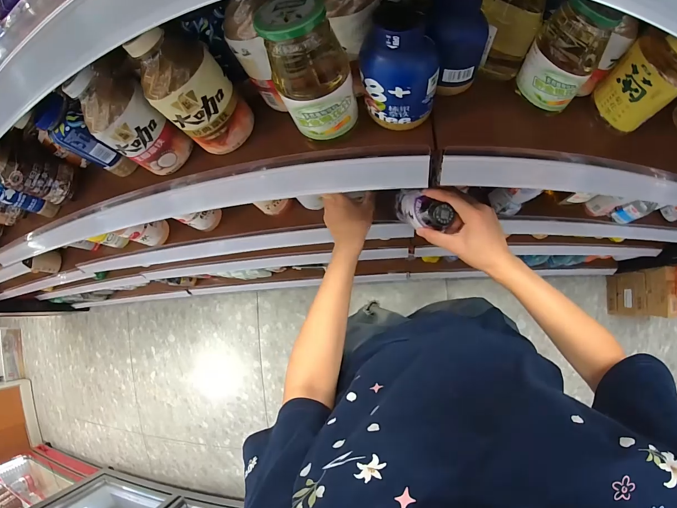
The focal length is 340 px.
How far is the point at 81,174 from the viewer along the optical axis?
0.402 metres

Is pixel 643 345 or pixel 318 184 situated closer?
pixel 318 184

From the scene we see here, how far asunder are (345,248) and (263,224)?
0.915ft

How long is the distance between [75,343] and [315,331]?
96.83 inches

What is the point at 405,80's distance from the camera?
0.809 ft

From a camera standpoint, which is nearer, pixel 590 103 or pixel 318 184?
pixel 590 103

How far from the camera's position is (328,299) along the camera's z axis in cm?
43.7

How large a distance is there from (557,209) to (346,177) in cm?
43.8

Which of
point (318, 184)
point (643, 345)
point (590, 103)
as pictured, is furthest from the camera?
point (643, 345)

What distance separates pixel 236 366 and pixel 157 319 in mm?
568

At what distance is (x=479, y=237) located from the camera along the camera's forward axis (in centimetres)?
39.3

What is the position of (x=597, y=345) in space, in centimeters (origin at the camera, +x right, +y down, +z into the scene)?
(29.4, 9.4, 29.5)

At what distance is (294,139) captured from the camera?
0.355 m

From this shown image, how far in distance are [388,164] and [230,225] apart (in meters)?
0.382

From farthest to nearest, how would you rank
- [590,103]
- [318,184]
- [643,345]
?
[643,345] > [318,184] > [590,103]

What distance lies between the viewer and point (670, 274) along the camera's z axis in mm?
834

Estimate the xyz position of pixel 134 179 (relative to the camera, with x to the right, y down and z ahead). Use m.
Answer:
(-0.272, -0.108, 0.390)

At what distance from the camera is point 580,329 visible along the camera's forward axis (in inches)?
12.15

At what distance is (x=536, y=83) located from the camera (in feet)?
0.873

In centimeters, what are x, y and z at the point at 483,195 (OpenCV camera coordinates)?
(26.9, -11.8, 59.8)

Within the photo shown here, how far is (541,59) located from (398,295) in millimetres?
1219

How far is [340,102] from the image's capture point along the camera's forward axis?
26.9cm
